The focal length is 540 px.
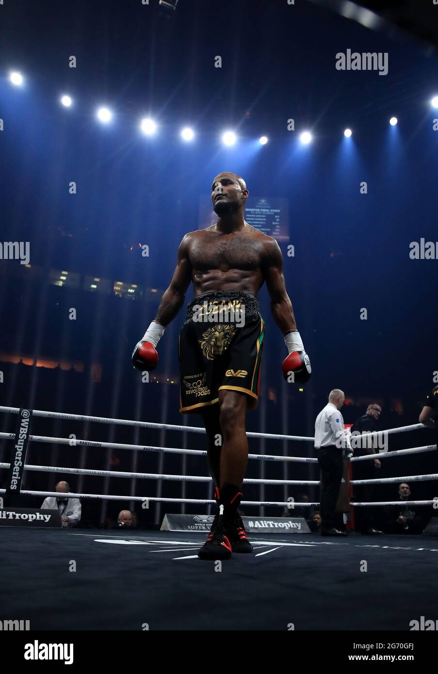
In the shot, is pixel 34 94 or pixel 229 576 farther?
pixel 34 94

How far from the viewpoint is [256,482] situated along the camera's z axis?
430cm

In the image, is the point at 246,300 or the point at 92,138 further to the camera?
the point at 92,138

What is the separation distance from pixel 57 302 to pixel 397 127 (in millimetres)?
7577

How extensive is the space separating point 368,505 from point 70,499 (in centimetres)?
244

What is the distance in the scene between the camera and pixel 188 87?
9664mm

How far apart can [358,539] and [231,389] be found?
2039mm

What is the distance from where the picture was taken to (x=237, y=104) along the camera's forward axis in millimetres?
10039

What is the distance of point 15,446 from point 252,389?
2.26m

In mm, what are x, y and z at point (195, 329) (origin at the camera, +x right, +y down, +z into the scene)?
(-93, -28, 2166)

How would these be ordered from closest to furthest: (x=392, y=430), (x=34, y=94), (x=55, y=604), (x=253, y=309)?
(x=55, y=604) → (x=253, y=309) → (x=392, y=430) → (x=34, y=94)

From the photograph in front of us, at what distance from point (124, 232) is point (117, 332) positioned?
215cm

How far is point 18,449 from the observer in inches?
143

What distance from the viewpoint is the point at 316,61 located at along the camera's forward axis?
29.0ft

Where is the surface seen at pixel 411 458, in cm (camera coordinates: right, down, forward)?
(356, 226, 1005)

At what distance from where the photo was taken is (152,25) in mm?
8188

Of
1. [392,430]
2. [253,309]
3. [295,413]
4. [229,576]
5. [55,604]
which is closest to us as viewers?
[55,604]

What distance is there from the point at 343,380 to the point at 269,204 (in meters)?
4.33

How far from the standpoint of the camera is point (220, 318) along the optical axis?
7.03ft

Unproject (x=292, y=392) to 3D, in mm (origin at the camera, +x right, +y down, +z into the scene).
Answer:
(1652, 1253, 12234)

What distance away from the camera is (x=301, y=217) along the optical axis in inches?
451

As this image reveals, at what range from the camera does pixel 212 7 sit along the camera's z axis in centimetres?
787

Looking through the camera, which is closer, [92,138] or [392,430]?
[392,430]
